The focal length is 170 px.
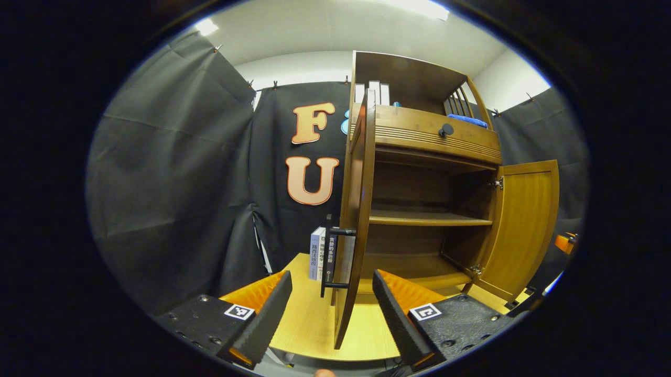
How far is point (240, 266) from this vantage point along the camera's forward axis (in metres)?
0.78

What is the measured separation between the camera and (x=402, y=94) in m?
0.78

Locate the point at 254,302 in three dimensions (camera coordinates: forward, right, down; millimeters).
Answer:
(76, -50, 81)

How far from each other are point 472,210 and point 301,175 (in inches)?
36.96

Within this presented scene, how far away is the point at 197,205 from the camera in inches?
21.14

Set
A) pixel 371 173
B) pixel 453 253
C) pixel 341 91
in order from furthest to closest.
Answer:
1. pixel 341 91
2. pixel 453 253
3. pixel 371 173

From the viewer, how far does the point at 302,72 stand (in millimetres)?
1046

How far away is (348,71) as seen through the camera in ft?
3.29

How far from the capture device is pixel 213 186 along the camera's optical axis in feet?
2.13

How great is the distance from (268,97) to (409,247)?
58.34 inches

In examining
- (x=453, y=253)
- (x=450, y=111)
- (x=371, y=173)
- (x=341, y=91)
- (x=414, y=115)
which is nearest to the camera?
(x=371, y=173)

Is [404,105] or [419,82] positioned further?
[404,105]

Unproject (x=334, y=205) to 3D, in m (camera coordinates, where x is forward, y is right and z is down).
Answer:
(0.994, 0.010, 0.096)

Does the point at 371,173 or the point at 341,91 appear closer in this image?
the point at 371,173

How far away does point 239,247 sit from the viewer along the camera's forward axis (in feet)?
2.64

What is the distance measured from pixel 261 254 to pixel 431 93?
1580 millimetres

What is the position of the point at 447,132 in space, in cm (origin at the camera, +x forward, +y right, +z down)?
(37.0, 32.9, -19.2)

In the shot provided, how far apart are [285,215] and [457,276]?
1.04 m

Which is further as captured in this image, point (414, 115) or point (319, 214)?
point (319, 214)

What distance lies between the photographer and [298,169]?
3.306 feet

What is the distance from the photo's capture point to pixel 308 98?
100.1 centimetres

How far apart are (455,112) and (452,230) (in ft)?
2.33

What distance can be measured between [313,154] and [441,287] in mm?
1017
